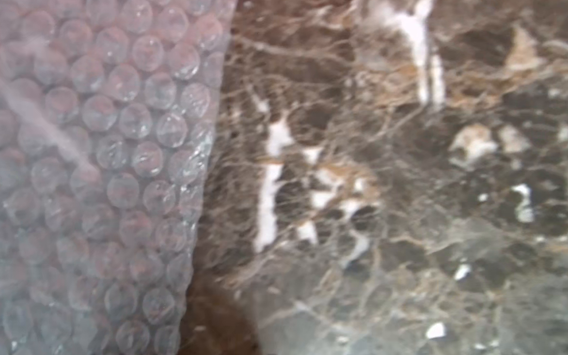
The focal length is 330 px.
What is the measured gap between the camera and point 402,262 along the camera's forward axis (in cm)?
11.5

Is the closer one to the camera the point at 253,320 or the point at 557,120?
the point at 253,320

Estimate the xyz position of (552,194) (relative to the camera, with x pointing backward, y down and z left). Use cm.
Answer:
(-13.3, 0.6, -9.0)

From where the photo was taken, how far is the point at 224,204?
9.9 centimetres

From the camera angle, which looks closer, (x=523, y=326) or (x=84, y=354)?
(x=84, y=354)

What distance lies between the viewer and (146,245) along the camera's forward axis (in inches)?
3.59

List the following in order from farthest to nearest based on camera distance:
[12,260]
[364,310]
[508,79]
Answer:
[508,79], [364,310], [12,260]

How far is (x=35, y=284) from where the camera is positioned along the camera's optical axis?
81mm

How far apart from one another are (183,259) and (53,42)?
0.072 meters

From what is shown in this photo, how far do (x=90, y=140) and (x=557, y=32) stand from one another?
0.538 ft

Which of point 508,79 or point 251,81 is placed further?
point 508,79

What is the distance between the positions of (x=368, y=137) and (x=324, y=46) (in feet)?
0.103

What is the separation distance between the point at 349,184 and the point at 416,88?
0.039 m

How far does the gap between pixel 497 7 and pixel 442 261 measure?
8.6cm

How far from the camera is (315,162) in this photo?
109 millimetres

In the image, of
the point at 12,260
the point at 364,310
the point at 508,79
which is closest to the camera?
the point at 12,260

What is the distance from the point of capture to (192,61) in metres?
0.100

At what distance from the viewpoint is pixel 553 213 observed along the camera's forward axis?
13.2cm

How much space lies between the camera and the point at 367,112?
0.380 feet

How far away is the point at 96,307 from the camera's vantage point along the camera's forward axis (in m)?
0.085

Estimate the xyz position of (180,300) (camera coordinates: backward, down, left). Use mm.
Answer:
(-93, 35, 31)

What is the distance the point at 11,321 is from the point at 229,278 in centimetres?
6.3

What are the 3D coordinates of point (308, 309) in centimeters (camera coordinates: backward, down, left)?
(-10.4, 3.9, -0.7)
